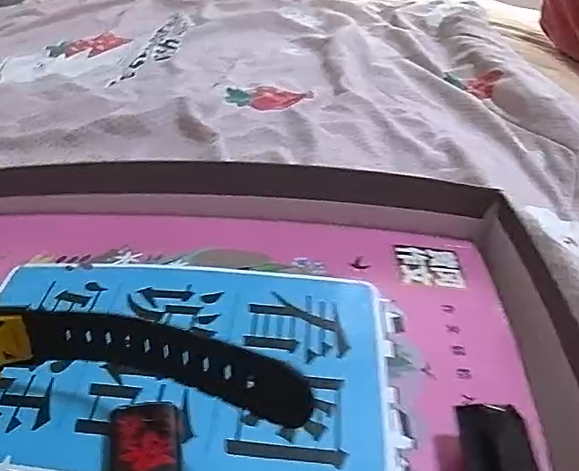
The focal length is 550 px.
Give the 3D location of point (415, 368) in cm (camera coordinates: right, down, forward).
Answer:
(4.8, 4.8, 19.9)

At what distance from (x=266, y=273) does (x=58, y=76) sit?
39.4 centimetres

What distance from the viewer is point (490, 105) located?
0.516m

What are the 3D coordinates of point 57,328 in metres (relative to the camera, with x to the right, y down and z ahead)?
(-0.075, 0.028, 0.166)

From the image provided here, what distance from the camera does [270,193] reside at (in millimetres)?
281

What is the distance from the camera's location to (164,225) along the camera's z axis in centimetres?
27.5

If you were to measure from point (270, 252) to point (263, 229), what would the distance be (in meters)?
0.021

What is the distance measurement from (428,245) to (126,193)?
0.157 metres

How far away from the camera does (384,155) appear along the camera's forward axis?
0.381 m

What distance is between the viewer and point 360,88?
0.487 m

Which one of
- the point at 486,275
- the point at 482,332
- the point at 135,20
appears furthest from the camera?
the point at 135,20

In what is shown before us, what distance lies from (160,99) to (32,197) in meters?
0.182

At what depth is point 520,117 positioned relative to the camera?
477 millimetres

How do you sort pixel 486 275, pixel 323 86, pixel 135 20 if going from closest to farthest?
1. pixel 486 275
2. pixel 323 86
3. pixel 135 20

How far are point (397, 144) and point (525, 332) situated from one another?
212 millimetres

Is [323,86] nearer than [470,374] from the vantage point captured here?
No

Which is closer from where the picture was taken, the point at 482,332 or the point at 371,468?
the point at 371,468

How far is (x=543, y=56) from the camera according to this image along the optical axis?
0.855 meters

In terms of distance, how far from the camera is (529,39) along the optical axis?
98.3cm

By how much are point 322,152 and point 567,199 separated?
18.3 centimetres

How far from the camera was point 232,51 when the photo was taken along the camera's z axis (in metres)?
0.562

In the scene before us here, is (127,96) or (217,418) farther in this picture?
(127,96)

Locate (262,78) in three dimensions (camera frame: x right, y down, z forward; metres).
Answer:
(-0.020, -0.147, 0.495)
